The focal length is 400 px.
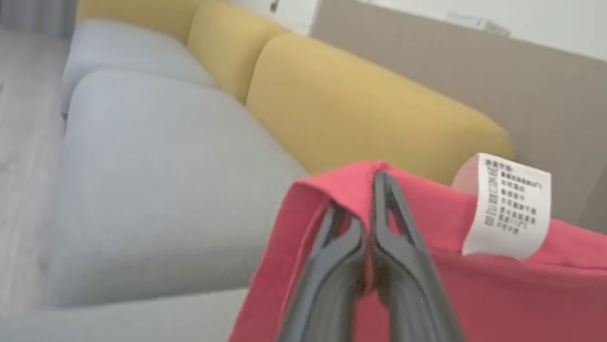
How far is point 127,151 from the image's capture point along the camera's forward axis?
95.9cm

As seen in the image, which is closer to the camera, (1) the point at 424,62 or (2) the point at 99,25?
(1) the point at 424,62

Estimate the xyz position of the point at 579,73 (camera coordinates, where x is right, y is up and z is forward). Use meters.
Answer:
(0.686, 0.242, 0.884)

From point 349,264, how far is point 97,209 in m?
0.777

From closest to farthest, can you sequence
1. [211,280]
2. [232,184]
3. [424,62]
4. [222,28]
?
[211,280] < [232,184] < [424,62] < [222,28]

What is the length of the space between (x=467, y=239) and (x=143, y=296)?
2.223 feet

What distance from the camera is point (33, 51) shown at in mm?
2742

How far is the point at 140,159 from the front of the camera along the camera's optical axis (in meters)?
0.932

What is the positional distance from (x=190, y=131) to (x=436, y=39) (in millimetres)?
845

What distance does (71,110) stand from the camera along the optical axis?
53.41 inches

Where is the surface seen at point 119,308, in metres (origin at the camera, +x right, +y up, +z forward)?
(-0.219, -0.165, 0.520)

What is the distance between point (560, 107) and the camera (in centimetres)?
91.7

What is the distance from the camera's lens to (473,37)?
1.162 metres

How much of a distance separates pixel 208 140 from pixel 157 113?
8.08 inches

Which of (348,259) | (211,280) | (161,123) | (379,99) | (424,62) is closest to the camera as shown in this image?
(348,259)

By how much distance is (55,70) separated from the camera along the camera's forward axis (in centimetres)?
255.3

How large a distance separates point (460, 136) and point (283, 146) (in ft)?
2.378

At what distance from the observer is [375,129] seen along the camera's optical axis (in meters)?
1.021

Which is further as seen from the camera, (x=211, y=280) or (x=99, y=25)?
(x=99, y=25)

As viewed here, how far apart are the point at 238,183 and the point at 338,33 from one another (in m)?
1.125

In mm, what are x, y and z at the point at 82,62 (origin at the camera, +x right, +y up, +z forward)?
(-855, 424, 1656)

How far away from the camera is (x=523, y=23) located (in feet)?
4.286

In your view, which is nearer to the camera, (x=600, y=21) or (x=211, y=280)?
(x=211, y=280)
